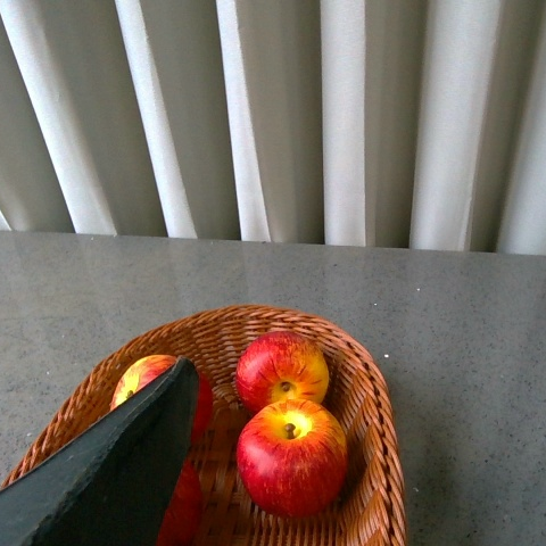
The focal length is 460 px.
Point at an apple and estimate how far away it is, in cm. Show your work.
Location: (292, 444)
Edges: (291, 399), (291, 516)
Size in the image = 516 − 399 = 117 px
True size ≈ 7.2 cm
Depth = focal length × true size ÷ size in the image = 460 × 7.2 ÷ 117 = 28.3 cm
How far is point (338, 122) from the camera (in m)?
0.590
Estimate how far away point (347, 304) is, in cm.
56.3
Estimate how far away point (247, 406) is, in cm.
34.8
